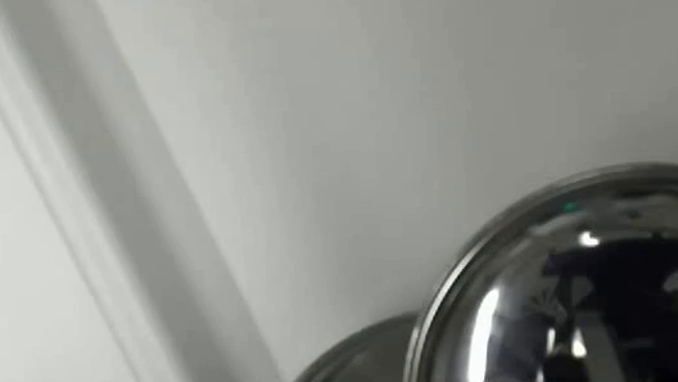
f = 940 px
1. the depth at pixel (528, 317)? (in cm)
17.8
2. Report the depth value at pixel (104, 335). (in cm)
27.7
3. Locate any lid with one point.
(492, 368)
